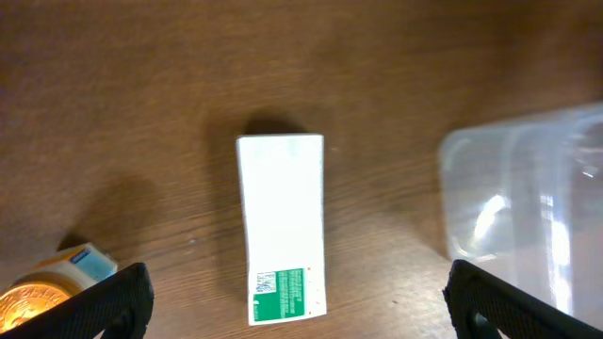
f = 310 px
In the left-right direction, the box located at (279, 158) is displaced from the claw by 0.014 meters to the left.
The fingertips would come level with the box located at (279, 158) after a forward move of 0.100 meters.
